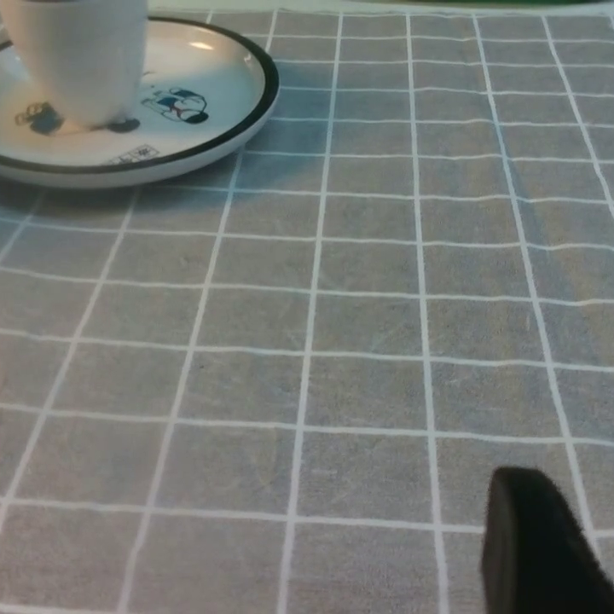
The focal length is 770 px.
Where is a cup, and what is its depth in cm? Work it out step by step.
Position in the image: (78, 37)
Edge pixels: (22, 64), (143, 64)
Size in the image = 143 − 22 = 121 px
Physical size ≈ 6.2 cm
Distance = focal length × physical size ÷ size in the image = 770 × 6.2 ÷ 121 = 39.5 cm
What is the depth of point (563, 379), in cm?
29.9
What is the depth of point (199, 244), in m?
0.364
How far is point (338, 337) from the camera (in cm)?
31.8
